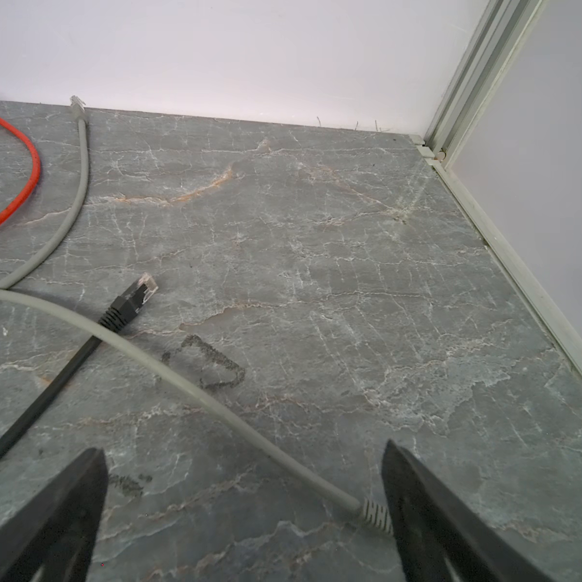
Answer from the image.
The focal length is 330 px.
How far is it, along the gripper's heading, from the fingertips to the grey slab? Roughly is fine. approx. 5 inches
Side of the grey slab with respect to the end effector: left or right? right
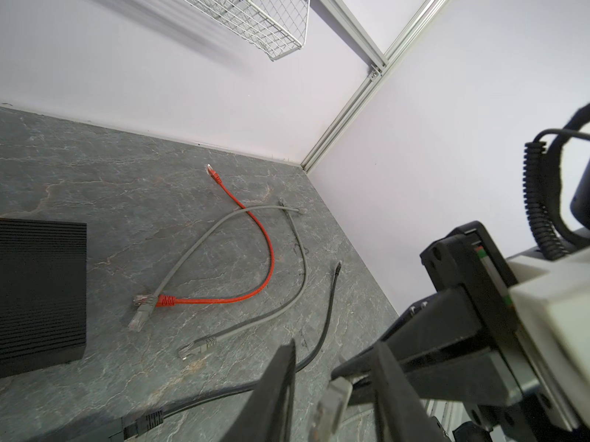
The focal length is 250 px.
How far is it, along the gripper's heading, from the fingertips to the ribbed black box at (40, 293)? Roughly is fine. approx. 5 inches
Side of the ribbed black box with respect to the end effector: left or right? left
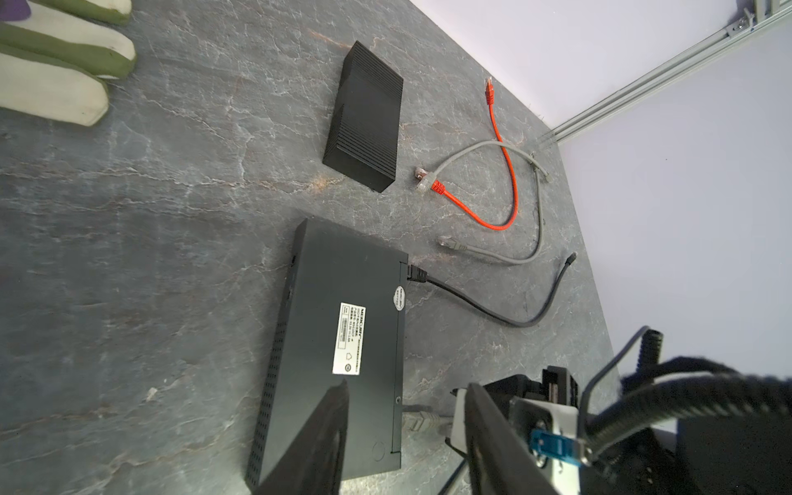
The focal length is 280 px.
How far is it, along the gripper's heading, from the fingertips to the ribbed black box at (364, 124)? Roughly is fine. approx. 9 inches
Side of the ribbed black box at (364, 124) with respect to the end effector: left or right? left
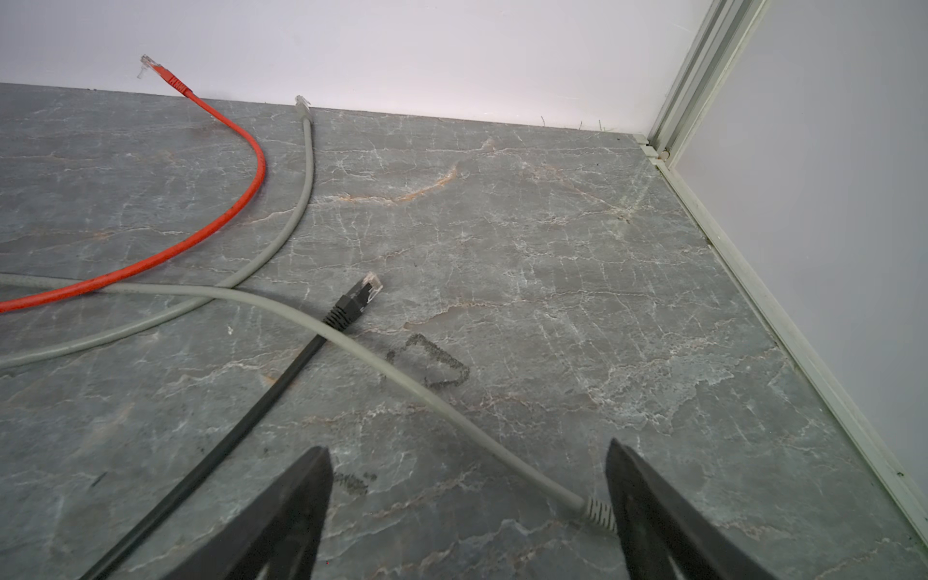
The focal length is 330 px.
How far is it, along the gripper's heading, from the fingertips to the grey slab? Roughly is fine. approx. 5 inches
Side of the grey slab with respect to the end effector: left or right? right
